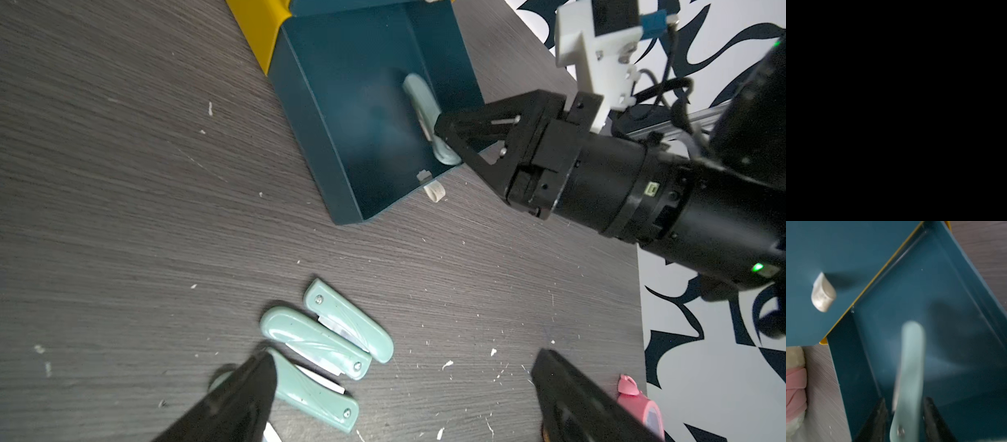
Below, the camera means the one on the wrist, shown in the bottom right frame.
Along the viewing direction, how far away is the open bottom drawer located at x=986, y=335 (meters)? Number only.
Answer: 0.121
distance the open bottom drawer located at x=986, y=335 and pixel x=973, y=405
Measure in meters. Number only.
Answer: 0.068
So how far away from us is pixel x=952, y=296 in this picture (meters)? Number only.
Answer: 0.139
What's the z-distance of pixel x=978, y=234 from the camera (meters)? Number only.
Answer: 0.131
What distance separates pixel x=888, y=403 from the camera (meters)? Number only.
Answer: 0.187
